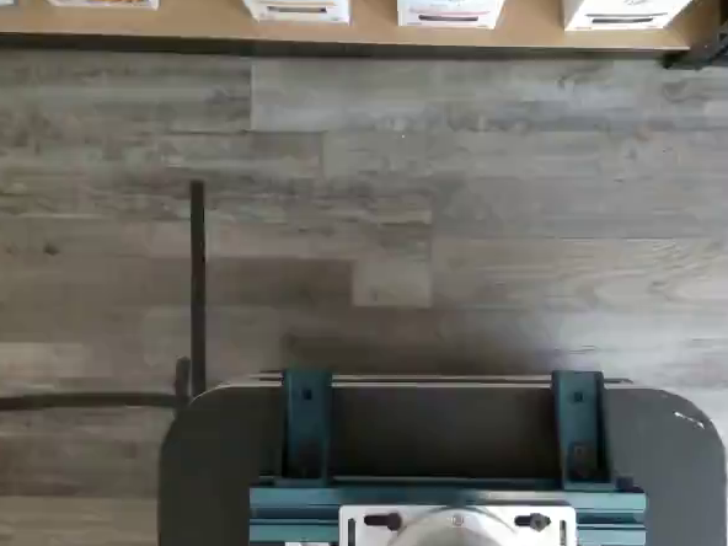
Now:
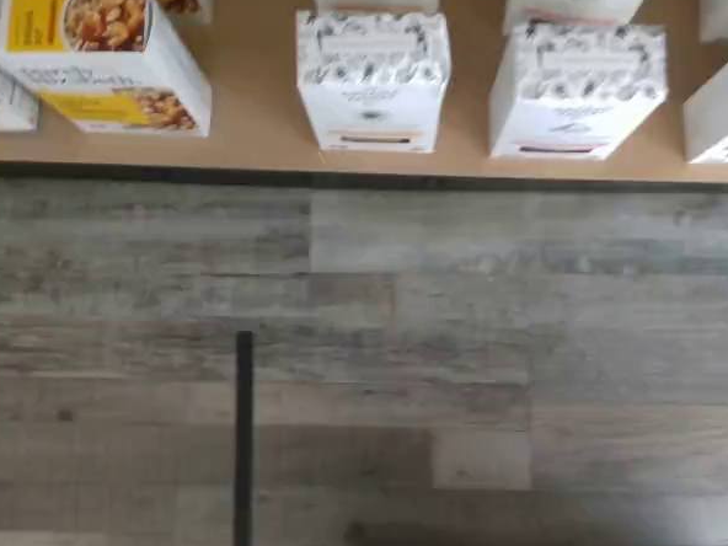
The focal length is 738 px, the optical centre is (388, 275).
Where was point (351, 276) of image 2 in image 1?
[285, 133]
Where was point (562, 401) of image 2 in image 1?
[459, 236]
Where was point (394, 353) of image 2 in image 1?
[321, 198]
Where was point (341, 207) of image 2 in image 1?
[276, 74]
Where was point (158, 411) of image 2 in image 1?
[127, 245]
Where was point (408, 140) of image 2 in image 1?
[325, 10]
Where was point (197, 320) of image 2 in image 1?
[157, 170]
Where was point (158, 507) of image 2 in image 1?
[130, 321]
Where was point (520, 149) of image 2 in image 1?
[419, 17]
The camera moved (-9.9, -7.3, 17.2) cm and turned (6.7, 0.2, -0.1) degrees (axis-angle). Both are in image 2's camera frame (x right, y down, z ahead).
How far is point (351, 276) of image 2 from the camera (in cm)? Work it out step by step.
Match in image 1: (285, 133)
Lens distortion: small
With the camera's turn undone = (285, 133) rotated by (-6.7, -0.2, 0.1) degrees = (284, 221)
Shift in x = 284 - 351 = -67 px
Pixels from centre = 284 - 388 = -104 px
Depth = (focal length * move right - pixels from centre * move ahead) / shift = (738 * (-9.9) - (-104) * 17.2) / (-67) = (-7306.2 - (-1788.8)) / (-67) = -5517.4 / (-67) = 82.3 cm
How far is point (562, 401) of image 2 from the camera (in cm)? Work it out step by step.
Match in image 1: (459, 236)
Lens distortion: small
With the camera's turn undone = (459, 236) rotated by (-6.7, -0.2, 0.1) degrees = (456, 323)
Shift in x = 456 - 562 = -106 px
Pixels from centre = 456 - 388 = 68 px
Depth = (focal length * move right - pixels from centre * move ahead) / shift = (738 * (-9.9) - 68 * 17.2) / (-106) = (-7306.2 - 1169.6) / (-106) = -8475.8 / (-106) = 80.0 cm
